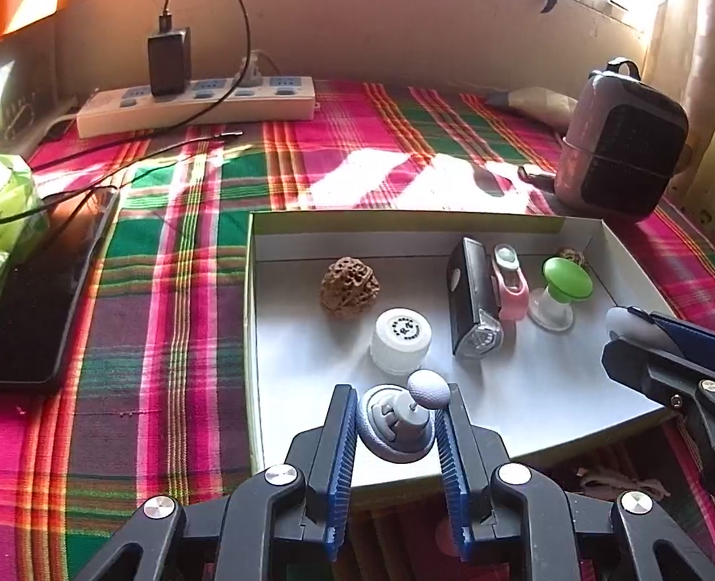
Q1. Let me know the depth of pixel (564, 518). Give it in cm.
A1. 5.9 cm

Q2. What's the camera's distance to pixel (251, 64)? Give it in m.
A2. 0.366 m

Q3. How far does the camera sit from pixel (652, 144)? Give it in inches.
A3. 10.3 in

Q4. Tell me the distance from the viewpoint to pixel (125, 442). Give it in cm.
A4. 15.0 cm

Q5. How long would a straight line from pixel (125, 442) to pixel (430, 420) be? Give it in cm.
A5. 13.4 cm

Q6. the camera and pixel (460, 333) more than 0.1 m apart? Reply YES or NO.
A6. YES

